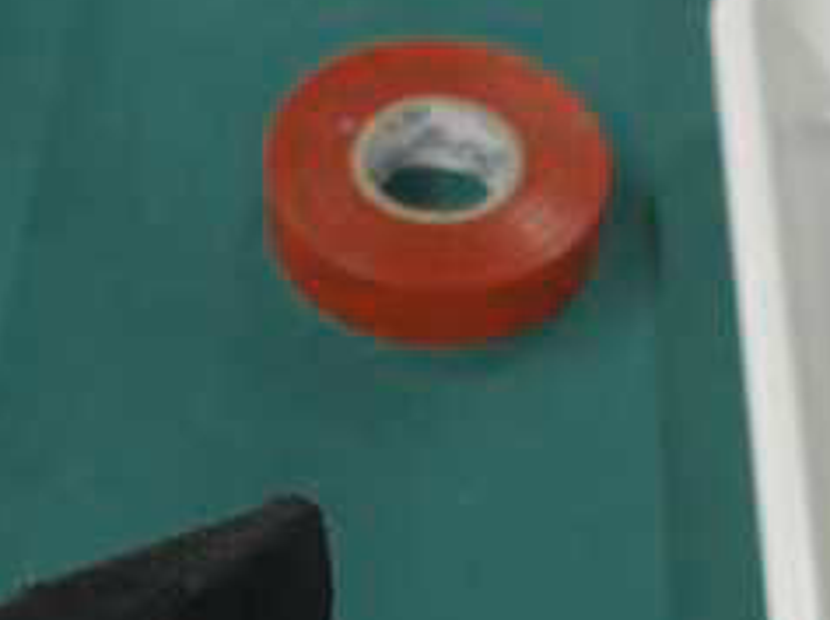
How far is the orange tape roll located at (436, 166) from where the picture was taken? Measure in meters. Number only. 0.500
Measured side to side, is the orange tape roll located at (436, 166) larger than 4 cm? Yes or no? yes
